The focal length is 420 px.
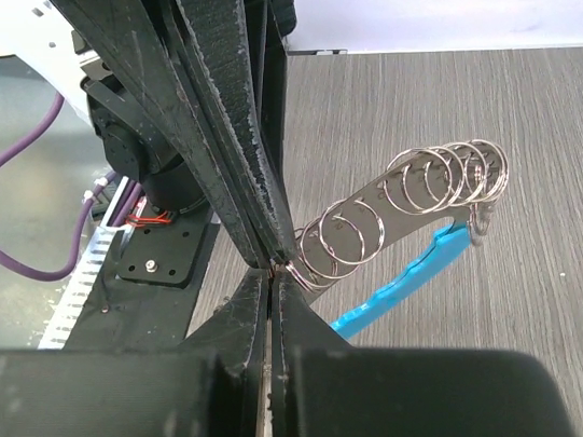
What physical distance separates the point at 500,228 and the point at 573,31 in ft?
1.107

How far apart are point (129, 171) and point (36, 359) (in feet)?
1.048

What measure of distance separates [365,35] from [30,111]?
45.9 centimetres

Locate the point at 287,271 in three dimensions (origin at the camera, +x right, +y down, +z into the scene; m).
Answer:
(-0.001, 0.017, 0.137)

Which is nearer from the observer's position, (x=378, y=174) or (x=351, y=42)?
(x=378, y=174)

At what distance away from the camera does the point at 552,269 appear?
1.075ft

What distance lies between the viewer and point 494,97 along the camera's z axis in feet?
1.460

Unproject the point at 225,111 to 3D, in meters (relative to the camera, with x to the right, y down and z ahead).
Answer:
(-0.016, -0.026, 0.104)

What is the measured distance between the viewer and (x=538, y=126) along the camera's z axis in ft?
1.358

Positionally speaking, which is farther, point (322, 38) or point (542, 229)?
point (322, 38)

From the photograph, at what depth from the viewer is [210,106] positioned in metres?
0.103

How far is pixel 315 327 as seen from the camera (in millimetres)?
92

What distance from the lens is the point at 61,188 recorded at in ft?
1.487

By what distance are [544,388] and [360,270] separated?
31.9 cm

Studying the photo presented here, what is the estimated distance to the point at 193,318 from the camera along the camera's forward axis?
343 mm

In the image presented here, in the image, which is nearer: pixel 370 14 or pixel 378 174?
pixel 378 174

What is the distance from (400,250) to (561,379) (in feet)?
0.461

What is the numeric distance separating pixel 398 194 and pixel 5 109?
607mm

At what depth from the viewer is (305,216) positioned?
38.9 cm

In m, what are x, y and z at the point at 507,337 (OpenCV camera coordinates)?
(0.154, 0.085, 0.302)

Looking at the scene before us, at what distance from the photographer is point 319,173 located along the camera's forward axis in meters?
0.417

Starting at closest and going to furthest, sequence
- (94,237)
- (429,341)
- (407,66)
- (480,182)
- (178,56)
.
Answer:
1. (178,56)
2. (480,182)
3. (429,341)
4. (94,237)
5. (407,66)

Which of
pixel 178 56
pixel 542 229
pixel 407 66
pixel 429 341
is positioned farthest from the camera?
pixel 407 66
